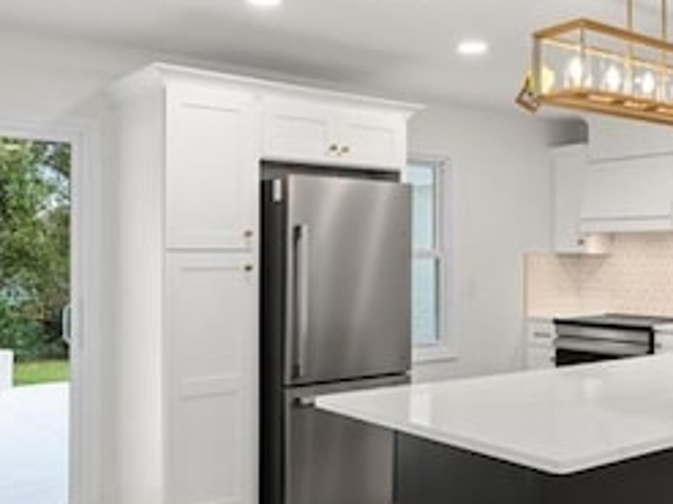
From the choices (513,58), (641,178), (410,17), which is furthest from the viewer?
(641,178)

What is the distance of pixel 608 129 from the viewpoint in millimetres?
6020

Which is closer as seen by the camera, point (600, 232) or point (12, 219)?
point (12, 219)

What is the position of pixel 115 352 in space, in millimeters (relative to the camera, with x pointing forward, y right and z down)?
(4499, -1142, 528)

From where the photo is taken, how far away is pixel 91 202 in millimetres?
4450

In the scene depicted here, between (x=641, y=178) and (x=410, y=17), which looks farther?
(x=641, y=178)

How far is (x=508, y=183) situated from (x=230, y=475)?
3143 mm

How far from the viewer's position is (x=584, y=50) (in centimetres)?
249

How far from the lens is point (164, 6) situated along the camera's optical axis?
379 cm

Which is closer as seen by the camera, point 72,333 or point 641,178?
point 72,333

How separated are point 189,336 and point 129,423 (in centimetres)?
64

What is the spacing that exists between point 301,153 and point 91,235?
1.16 m

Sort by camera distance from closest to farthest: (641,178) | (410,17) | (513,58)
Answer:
(410,17)
(513,58)
(641,178)

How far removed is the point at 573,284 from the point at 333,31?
3.42 metres

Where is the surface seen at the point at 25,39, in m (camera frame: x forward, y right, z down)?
(4.22, -1.50, -1.03)

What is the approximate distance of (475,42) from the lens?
4.28 m

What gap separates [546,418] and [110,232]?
2.71 m

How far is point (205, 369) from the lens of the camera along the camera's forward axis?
4.19m

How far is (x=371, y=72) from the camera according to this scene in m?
5.01

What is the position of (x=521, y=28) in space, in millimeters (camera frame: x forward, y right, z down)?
(4003, 889, -1063)

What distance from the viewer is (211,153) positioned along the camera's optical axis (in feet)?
13.7

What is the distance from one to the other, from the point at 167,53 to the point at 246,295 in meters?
1.39

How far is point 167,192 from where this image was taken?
4.05 meters
